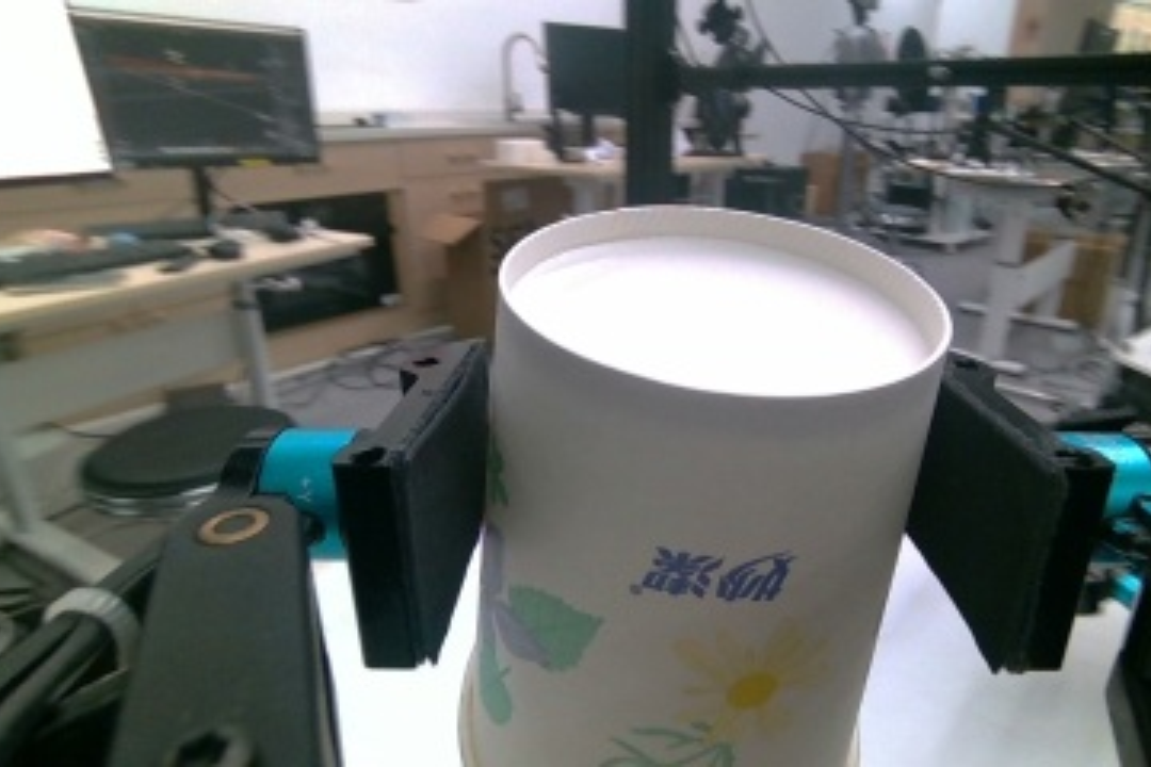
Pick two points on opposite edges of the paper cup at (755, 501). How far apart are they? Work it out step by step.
Real size ≈ 5.1 cm
Opposite edges: (491, 478), (902, 514)
Size in the image = √((902 - 491)² + (514 - 478)²) = 413 px
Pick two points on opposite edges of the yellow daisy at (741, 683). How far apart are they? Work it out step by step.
Real size ≈ 1.8 cm
Opposite edges: (684, 692), (824, 672)
Size in the image = √((824 - 684)² + (692 - 672)²) = 141 px
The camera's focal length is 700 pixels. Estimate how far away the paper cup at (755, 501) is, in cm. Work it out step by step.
Distance from the camera = focal length × real size / size in the image = 700 × 5.1 / 413 = 8.6 cm
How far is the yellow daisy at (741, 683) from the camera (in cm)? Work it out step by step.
Distance from the camera = focal length × real size / size in the image = 700 × 1.8 / 141 = 8.9 cm
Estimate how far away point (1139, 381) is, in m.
0.337
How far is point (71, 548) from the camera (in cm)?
141.4
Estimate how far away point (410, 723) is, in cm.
37.0
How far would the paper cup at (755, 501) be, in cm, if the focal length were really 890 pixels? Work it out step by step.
Distance from the camera = focal length × real size / size in the image = 890 × 5.1 / 413 = 11.0 cm
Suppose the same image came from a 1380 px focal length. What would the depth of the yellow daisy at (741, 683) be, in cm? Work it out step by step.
Distance from the camera = focal length × real size / size in the image = 1380 × 1.8 / 141 = 17.6 cm
